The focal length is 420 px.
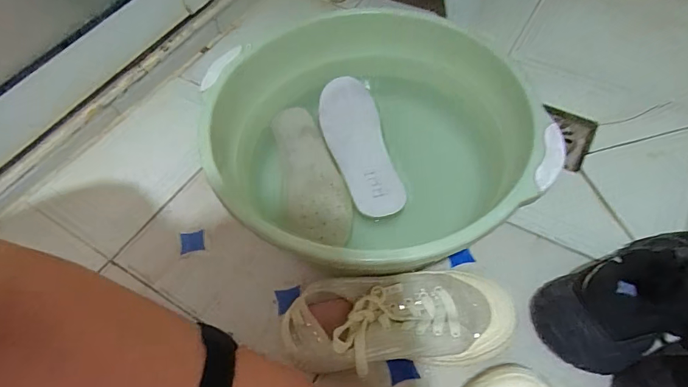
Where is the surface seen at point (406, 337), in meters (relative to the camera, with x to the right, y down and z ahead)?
(0.061, 0.140, 0.413)

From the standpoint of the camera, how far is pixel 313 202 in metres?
0.494

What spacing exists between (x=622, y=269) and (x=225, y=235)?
440 millimetres

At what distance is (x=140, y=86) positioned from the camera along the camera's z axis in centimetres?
68.6

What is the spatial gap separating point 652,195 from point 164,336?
0.602 meters

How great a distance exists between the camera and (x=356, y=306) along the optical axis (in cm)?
43.5

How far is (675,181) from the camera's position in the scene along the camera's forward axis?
560 millimetres

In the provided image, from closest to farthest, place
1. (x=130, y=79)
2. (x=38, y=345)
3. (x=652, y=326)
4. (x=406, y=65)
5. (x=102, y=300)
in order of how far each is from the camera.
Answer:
1. (x=38, y=345)
2. (x=102, y=300)
3. (x=652, y=326)
4. (x=406, y=65)
5. (x=130, y=79)

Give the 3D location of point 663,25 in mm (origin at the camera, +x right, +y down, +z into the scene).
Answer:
(616, -324, 816)

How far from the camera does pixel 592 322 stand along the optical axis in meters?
0.406

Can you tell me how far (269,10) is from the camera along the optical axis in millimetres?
813

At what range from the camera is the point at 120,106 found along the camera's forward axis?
667 millimetres

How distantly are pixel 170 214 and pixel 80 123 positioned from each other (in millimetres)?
221

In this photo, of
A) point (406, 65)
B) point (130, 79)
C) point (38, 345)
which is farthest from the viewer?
point (130, 79)

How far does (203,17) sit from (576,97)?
660 millimetres

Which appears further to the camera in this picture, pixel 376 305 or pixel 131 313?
pixel 376 305

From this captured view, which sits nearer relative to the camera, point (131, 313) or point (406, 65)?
point (131, 313)

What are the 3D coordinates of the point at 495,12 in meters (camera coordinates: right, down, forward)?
(0.269, -0.320, 0.749)

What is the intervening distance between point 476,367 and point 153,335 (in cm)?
33.6

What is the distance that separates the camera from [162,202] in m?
0.589

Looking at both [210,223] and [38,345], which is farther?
[210,223]

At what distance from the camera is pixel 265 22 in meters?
0.799

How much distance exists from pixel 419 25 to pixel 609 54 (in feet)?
1.436
